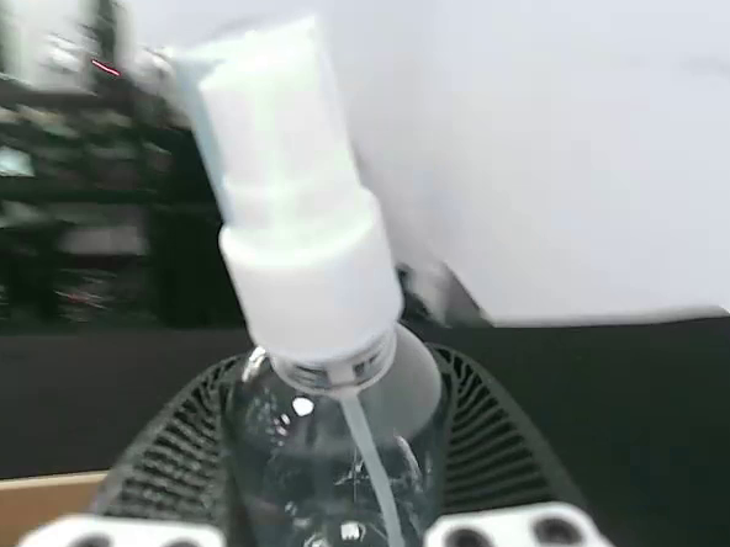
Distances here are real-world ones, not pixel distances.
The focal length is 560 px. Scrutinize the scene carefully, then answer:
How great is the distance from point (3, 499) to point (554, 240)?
741 mm

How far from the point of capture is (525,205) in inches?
35.40

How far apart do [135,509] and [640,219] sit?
677mm

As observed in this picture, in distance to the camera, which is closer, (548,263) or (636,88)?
(636,88)

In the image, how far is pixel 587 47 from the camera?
0.717 m

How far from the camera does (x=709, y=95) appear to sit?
0.541 meters

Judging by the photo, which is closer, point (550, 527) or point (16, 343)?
point (550, 527)

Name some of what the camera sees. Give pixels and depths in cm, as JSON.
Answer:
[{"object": "box", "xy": [27, 503], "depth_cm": 27.6}]

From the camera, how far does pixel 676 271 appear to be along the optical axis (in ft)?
1.981

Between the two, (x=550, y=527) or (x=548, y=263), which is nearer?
(x=550, y=527)

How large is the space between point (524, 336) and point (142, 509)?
0.398 metres

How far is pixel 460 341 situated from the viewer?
43.6cm

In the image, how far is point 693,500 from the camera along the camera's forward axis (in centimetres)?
31.4

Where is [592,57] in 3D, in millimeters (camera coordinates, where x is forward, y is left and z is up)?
(708, -289, 275)

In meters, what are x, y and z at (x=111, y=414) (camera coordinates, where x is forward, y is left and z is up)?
(0.350, 0.157, -0.087)

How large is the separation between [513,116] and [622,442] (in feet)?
2.187

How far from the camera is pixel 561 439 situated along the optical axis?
1.172ft

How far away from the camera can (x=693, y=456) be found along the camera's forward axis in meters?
0.343
